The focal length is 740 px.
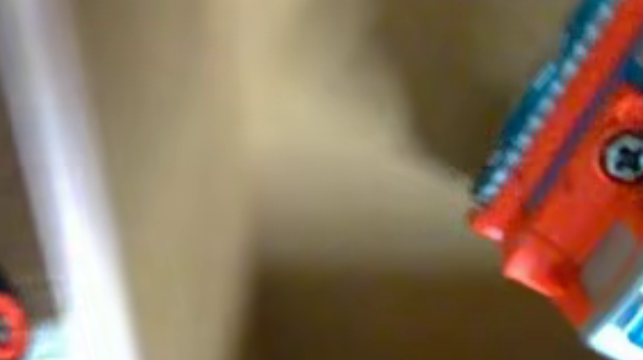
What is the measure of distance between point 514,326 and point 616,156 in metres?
0.09

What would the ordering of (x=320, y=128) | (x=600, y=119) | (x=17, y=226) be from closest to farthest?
(x=600, y=119), (x=320, y=128), (x=17, y=226)

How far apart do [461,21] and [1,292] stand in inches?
6.67

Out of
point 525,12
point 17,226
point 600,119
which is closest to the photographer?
point 600,119

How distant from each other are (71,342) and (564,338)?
0.540 ft

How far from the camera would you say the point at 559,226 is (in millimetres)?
153

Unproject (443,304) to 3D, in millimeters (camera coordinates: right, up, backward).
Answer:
(38, -39, -227)

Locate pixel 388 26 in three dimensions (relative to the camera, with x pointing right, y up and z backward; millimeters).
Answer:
(19, 41, -201)

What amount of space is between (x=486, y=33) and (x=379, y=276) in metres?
0.08

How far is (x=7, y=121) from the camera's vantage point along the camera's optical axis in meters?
0.23

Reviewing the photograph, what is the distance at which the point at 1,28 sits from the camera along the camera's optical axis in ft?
0.73

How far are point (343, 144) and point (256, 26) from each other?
4.1 centimetres

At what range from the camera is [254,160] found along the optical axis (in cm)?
22.2

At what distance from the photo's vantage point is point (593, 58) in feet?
0.53

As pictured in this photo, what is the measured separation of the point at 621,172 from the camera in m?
0.14

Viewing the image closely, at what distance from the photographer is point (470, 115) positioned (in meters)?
0.20

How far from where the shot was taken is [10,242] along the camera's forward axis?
9.78 inches

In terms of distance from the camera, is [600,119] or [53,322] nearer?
[600,119]

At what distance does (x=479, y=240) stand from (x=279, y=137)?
6.7 centimetres

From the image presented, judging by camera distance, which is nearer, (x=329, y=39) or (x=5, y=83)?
(x=329, y=39)

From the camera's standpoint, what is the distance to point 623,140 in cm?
14.5

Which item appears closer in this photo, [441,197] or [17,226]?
[441,197]

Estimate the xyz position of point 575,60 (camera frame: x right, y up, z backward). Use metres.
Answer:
(0.058, 0.027, -0.166)
